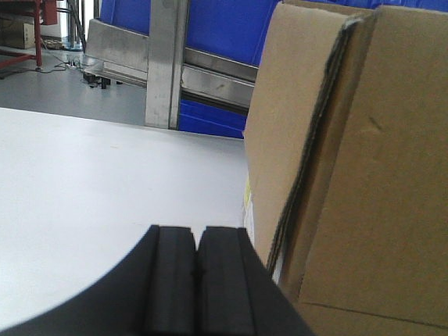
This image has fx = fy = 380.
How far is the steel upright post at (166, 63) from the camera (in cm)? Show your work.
Actual size ≈ 5.9 cm
Opposite edges: (148, 62), (181, 64)
Apparent size = sqrt((181 - 148)^2 + (64 - 62)^2) = 33 px
Depth = focal length * actual size / apparent size = 380 * 5.9 / 33 = 67.9 cm
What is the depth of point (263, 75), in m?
0.347
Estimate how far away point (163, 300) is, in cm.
7.9
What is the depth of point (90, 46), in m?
0.732
